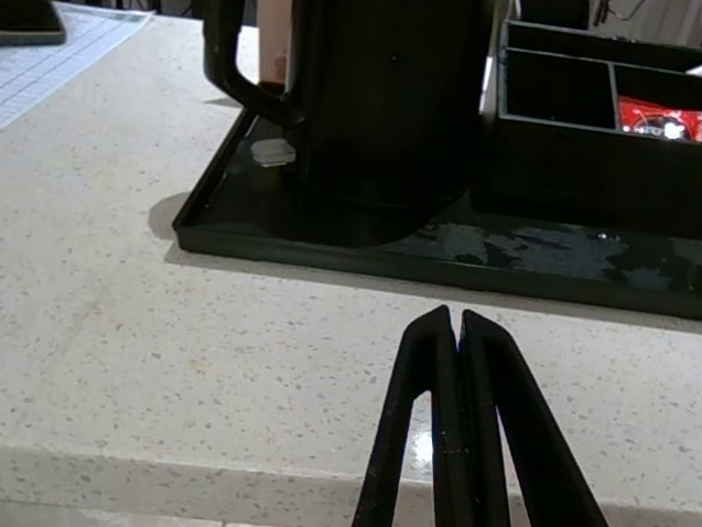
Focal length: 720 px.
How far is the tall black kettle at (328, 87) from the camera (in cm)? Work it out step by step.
True size ≈ 16.5 cm
Edge pixels: (217, 87), (482, 87)
Size in the image = 482 − 217 = 265 px
Distance = focal length × true size ÷ size in the image = 720 × 16.5 ÷ 265 = 44.8 cm
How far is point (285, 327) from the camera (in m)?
0.377
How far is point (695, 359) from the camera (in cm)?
40.0
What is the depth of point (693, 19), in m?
1.694
